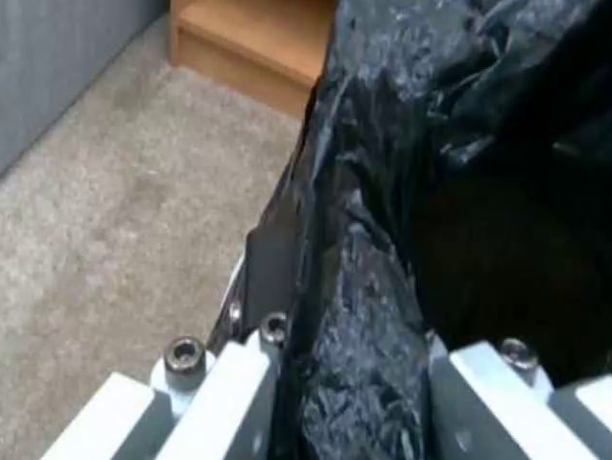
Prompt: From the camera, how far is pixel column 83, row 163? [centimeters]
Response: about 56.8 centimeters

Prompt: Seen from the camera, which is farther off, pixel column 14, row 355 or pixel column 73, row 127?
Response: pixel column 73, row 127

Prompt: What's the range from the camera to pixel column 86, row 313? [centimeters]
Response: about 46.0 centimeters

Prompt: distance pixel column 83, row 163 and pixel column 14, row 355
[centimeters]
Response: about 21.2 centimeters

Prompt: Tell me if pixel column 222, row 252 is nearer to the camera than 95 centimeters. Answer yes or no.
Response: yes

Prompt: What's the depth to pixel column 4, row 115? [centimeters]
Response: about 49.4 centimeters

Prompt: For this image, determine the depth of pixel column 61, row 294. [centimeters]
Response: about 46.5 centimeters

